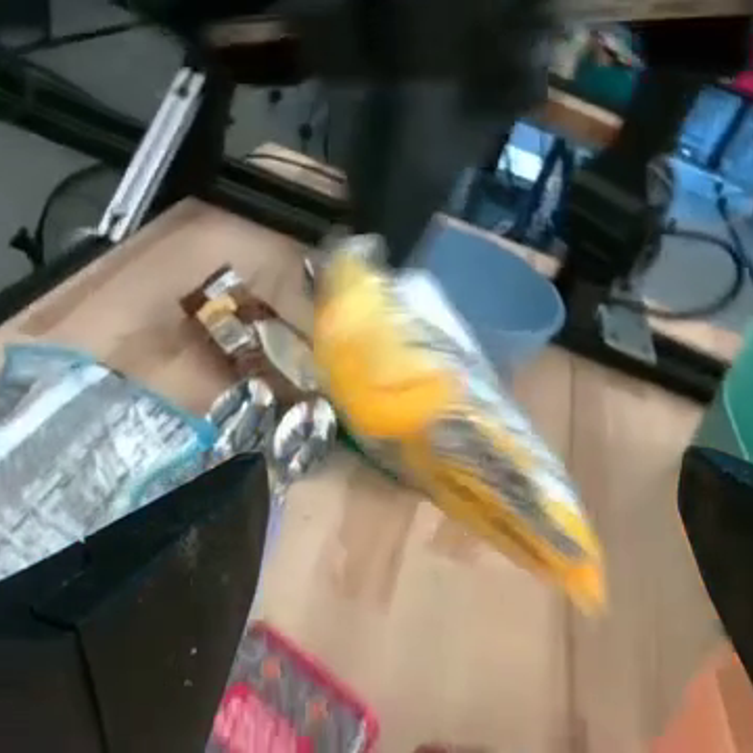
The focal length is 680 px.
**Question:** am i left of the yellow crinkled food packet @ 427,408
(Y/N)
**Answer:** N

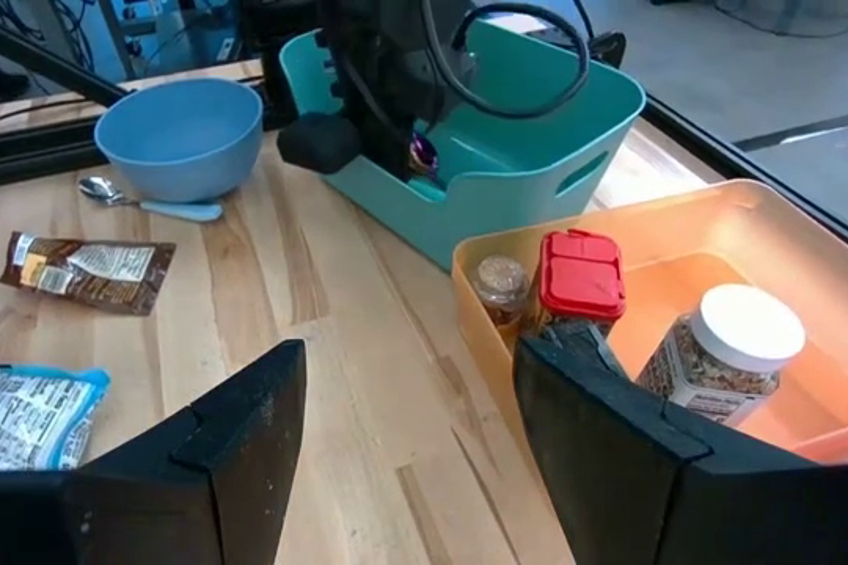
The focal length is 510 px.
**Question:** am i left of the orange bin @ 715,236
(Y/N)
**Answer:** Y

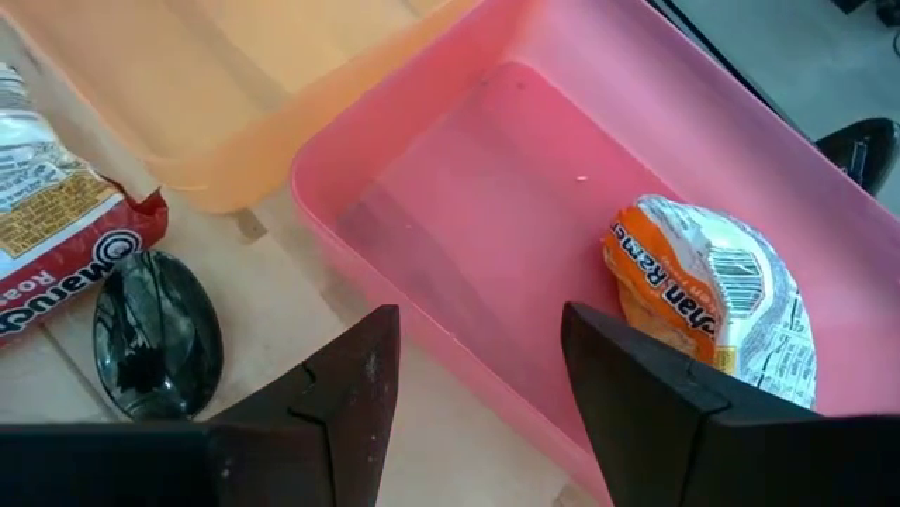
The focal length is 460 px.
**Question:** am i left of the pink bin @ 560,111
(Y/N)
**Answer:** Y

